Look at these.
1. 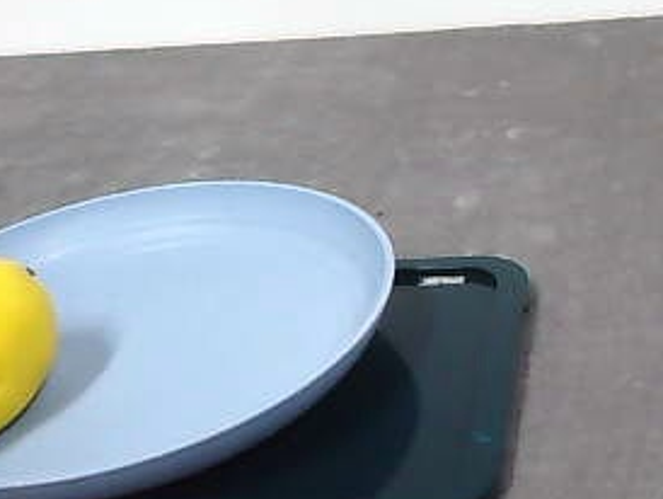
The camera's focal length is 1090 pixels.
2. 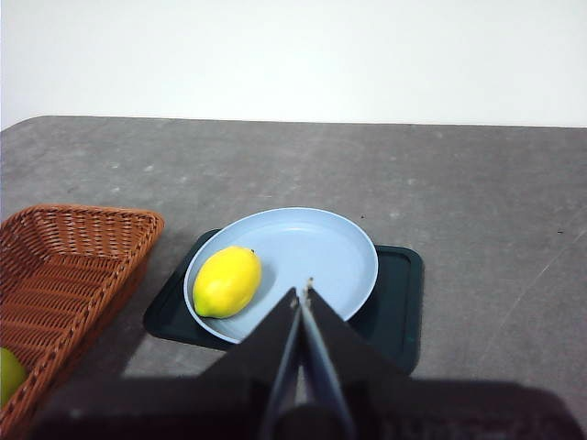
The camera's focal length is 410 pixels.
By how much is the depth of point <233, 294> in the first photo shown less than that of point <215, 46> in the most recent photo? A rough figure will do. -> 31 centimetres
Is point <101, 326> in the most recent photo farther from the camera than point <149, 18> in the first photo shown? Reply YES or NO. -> NO
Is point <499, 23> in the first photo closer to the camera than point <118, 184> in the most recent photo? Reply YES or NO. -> NO
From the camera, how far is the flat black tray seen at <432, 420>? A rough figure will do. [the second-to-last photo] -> 35 centimetres
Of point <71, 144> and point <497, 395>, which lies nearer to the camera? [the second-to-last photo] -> point <497, 395>
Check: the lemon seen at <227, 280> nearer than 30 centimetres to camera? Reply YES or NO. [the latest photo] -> NO
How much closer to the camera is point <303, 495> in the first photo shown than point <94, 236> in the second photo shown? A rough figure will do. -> 16 centimetres
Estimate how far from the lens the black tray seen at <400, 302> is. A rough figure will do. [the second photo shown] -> 41 centimetres
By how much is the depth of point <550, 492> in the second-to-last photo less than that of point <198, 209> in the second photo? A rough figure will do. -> 26 centimetres
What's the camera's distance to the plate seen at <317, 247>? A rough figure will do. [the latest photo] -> 47 centimetres
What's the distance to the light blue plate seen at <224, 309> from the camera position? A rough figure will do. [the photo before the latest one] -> 43 centimetres
